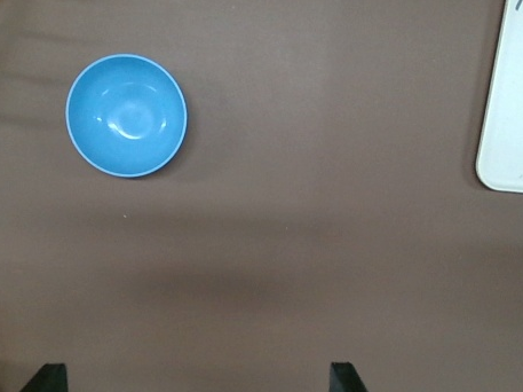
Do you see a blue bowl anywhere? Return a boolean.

True

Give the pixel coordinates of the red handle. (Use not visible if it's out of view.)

not visible

